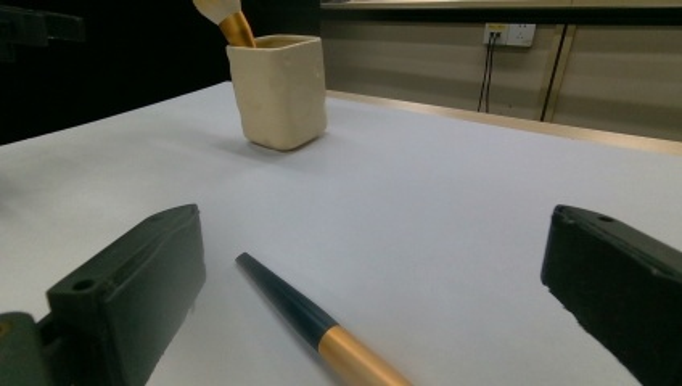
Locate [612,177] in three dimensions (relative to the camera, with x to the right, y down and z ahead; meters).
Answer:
(0.237, -0.013, 0.302)

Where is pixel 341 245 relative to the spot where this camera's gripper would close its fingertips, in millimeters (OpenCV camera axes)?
(-8, 31, 133)

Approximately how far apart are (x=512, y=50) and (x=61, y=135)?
137.6 cm

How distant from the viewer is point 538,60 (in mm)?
1260

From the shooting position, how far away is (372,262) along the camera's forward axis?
22.9 centimetres

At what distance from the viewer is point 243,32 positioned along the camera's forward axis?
35.2 cm

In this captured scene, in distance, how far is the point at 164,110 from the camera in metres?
0.550

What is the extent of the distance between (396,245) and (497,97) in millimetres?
1348

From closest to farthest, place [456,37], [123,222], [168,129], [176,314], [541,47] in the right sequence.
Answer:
[176,314] → [123,222] → [168,129] → [541,47] → [456,37]

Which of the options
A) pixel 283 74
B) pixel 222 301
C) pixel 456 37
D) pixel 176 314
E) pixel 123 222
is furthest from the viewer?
pixel 456 37

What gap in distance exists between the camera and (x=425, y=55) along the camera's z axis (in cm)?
146.3

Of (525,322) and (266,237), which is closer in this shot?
(525,322)

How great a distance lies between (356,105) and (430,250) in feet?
1.072

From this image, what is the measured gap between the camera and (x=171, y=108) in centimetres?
55.3

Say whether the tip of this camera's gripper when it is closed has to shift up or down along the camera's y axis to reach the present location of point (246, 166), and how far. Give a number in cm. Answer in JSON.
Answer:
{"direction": "up", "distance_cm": 3.3}

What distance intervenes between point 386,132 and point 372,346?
28.5 cm

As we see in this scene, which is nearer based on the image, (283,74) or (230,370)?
(230,370)

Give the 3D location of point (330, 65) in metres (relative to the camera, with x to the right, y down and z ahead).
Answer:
(-0.048, -0.634, 1.738)

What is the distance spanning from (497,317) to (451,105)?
143.9 centimetres

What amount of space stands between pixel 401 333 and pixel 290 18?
4.283 ft

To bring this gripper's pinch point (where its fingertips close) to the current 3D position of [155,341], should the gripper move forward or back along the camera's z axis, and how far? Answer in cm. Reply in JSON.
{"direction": "back", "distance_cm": 4.5}

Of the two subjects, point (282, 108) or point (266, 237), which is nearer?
point (266, 237)

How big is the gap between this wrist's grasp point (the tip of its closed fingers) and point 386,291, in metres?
0.110

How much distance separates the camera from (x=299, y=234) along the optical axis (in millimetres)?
259

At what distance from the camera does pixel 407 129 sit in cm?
42.2

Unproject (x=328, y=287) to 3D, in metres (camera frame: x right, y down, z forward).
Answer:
(-0.007, 0.058, 0.213)

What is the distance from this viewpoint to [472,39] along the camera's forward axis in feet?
4.387
